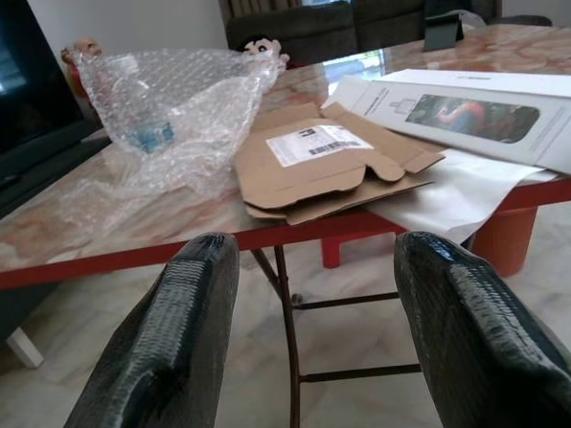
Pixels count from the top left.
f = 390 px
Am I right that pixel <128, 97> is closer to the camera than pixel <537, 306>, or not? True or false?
true

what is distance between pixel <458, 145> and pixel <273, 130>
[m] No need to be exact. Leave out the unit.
0.23

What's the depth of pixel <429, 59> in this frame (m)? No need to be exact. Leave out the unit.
0.76

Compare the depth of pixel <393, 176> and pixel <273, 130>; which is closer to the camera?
pixel <393, 176>

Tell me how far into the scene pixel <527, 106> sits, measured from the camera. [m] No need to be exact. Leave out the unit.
0.31

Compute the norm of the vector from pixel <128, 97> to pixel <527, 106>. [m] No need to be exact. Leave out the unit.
0.37

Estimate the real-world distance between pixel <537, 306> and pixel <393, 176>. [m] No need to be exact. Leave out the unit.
1.00

